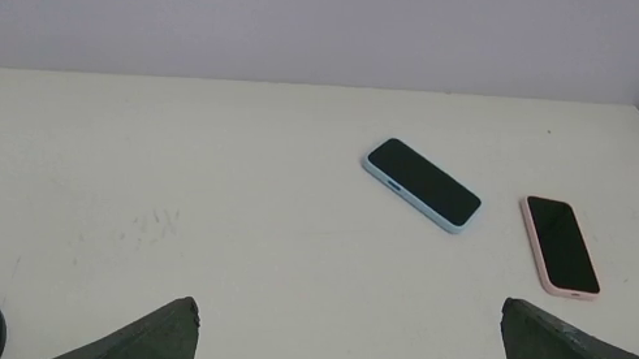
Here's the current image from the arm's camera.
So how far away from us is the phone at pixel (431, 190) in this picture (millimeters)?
623 millimeters
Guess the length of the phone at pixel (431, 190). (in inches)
5.7 inches
